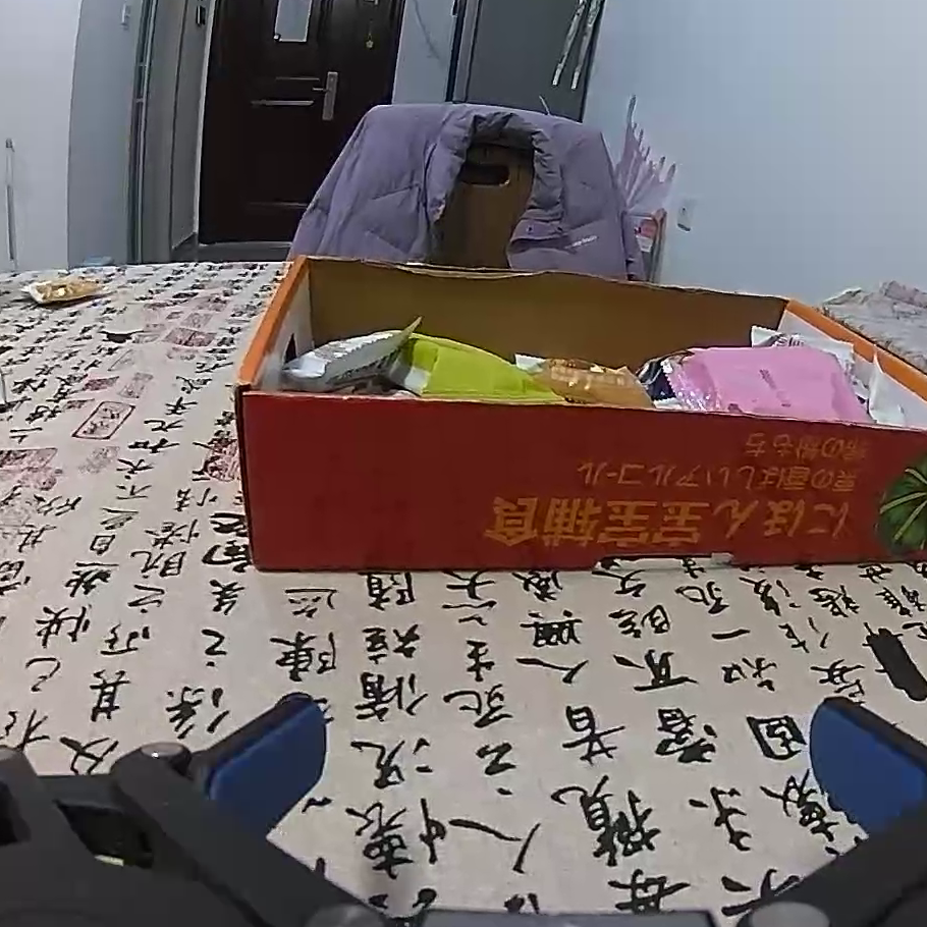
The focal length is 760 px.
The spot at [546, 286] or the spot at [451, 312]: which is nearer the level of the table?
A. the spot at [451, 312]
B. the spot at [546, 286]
A.

